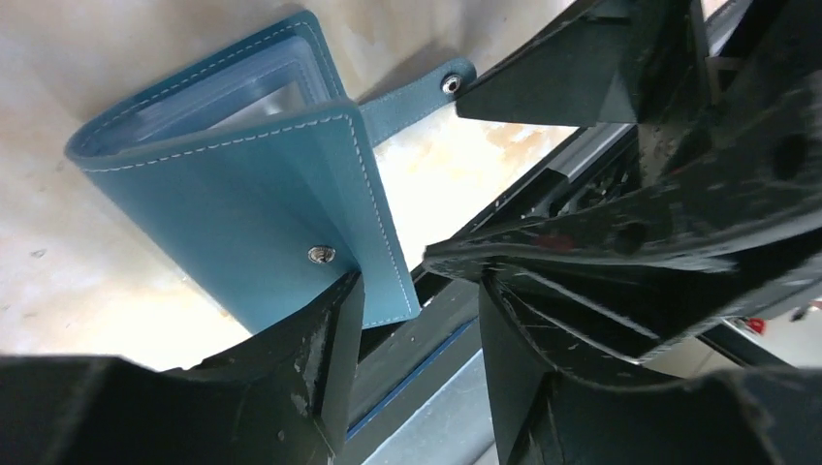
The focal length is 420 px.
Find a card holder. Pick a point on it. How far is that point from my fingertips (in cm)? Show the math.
Where the fingertips would meet: pixel (417, 287), depth ≈ 14.9 cm
Card holder: pixel (227, 155), depth ≈ 10.3 cm
Forward = object depth - fingertip depth = 10.3 - 14.9 = -4.6 cm
Right of the fingertips ≈ -4.7 cm
Down from the fingertips ≈ -3.8 cm
Distance = sqrt(forward^2 + right^2 + down^2) = sqrt((-4.6)^2 + (-4.7)^2 + (-3.8)^2) = 7.6 cm
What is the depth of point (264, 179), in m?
0.110
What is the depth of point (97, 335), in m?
0.146
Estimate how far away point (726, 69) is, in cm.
12.8
